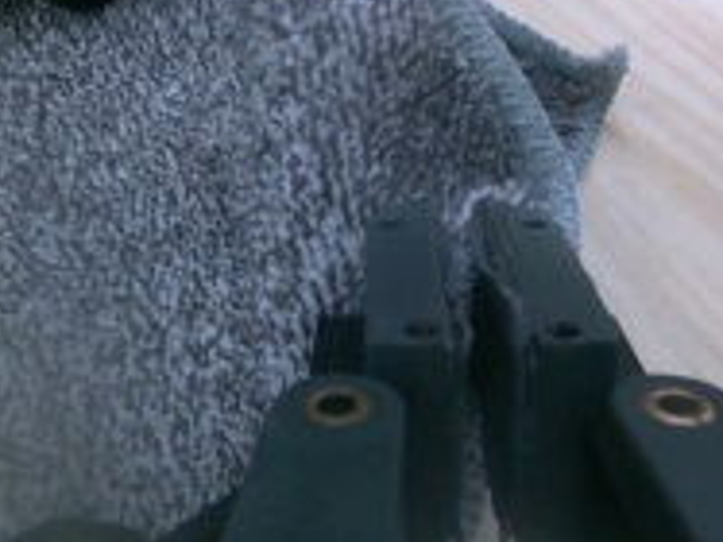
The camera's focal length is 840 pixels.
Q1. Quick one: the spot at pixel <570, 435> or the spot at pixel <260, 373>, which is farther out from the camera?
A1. the spot at pixel <260, 373>

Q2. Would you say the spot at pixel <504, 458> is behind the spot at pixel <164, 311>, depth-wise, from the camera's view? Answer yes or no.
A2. no

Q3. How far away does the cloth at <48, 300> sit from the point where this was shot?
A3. 4.7 in

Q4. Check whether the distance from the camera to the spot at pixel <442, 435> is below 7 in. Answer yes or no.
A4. yes

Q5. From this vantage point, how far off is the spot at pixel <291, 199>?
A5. 4.7 in

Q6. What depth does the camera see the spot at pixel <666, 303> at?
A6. 5.3 in

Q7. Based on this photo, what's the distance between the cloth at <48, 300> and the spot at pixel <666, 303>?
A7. 3.7 in

